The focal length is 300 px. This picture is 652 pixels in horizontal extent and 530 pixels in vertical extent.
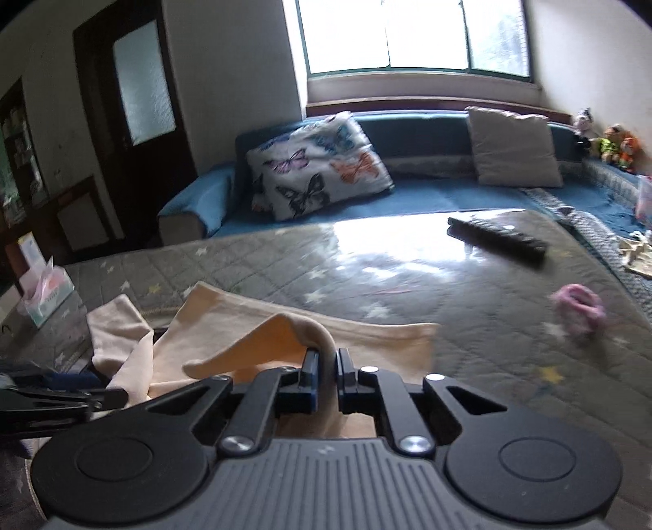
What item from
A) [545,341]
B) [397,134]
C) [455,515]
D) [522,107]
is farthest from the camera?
[522,107]

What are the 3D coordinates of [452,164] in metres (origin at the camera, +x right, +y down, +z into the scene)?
(0.753, -0.707, 1.595)

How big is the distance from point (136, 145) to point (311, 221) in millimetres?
1795

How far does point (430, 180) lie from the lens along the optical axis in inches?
62.34

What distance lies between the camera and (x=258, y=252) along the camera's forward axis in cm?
44.8

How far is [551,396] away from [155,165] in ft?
8.413

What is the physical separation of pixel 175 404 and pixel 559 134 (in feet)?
7.533

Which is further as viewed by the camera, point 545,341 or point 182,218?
point 182,218

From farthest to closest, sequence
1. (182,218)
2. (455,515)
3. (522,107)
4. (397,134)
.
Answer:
(522,107)
(397,134)
(182,218)
(455,515)

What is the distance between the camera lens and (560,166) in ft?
4.753

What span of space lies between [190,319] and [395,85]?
7.883 ft

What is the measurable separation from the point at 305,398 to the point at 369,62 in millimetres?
2685

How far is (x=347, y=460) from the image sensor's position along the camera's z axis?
52mm

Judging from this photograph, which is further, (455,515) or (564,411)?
(564,411)

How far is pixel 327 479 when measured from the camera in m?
0.047

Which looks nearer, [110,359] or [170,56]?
[110,359]

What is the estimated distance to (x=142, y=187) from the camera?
206.1cm

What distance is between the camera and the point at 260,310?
0.333 metres

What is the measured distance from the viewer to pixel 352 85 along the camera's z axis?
199.3cm

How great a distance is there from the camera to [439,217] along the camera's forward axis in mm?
465

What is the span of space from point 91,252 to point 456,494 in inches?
121.88

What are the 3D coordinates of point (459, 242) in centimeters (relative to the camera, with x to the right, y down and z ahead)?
(18.9, -5.7, 39.9)

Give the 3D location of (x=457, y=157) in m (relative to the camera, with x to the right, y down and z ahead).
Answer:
(0.782, -0.752, 1.580)
